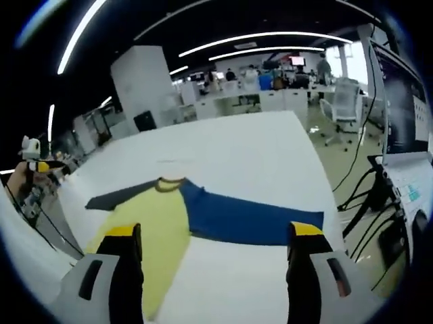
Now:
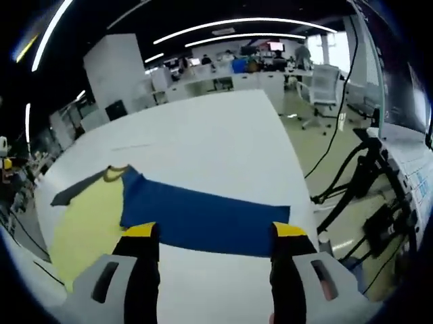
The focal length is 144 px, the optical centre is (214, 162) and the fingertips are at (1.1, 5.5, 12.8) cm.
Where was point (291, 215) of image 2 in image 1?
[324, 218]
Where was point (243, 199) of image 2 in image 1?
[286, 207]
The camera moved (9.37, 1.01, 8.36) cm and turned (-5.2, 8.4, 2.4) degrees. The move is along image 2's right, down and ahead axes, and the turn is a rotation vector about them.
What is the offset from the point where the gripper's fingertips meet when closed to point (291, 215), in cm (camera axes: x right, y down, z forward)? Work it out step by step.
In image 1: (324, 218)
Lens distortion: too large to triangulate
Depth by eye ~ 19.5 cm
Right of the camera ~ 12.4 cm
Down from the camera ~ 8.5 cm
From the fingertips = (right, down, depth) - fingertips = (12.4, 8.5, 19.5) - (1.1, 5.5, 12.8) = (11.3, 3.0, 6.7) cm
Is that point where the fingertips would close? no
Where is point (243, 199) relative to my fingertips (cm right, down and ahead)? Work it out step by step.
In image 1: (286, 207)
Lens distortion: too large to triangulate
Depth by eye ~ 24.3 cm
Right of the camera ~ 5.1 cm
Down from the camera ~ 6.5 cm
From the fingertips = (right, down, depth) - fingertips = (5.1, 6.5, 24.3) - (1.1, 5.5, 12.8) = (4.0, 1.0, 11.5) cm
Is that point where the fingertips would close? no
